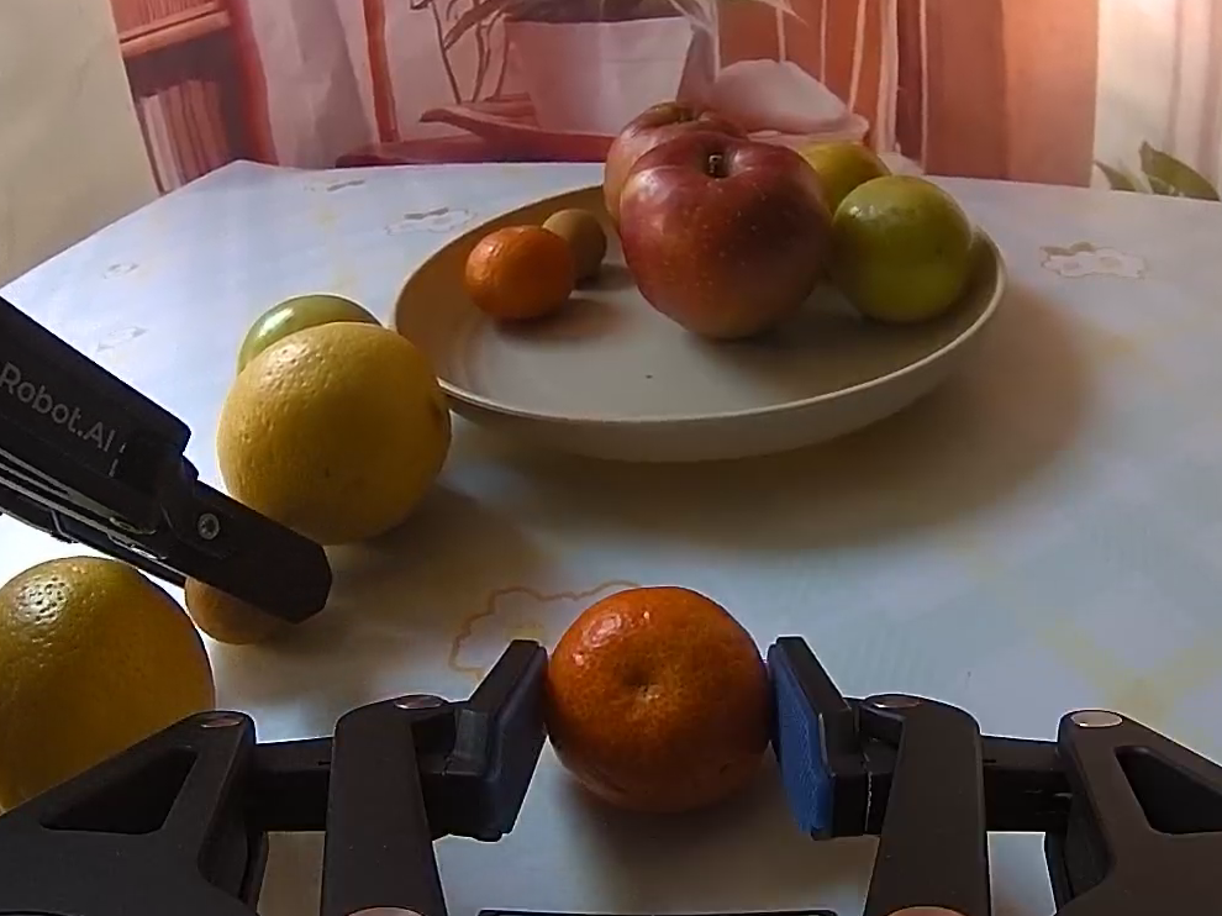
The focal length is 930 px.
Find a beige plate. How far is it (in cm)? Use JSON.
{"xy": [607, 380], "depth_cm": 27.9}
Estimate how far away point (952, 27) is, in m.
0.50
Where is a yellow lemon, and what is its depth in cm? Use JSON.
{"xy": [79, 659], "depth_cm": 13.0}
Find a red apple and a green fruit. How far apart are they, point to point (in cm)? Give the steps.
Red apple: at (723, 225), depth: about 25.0 cm
Green fruit: at (901, 236), depth: about 26.7 cm
Gap in the image plane: about 5.5 cm
Depth gap = 26.7 - 25.0 = 1.7 cm
Total distance = sqrt(gap in the image plane^2 + depth gap^2) = sqrt(5.5^2 + 1.7^2) = 5.8 cm
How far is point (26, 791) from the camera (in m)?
0.12
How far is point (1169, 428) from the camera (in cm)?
23.3
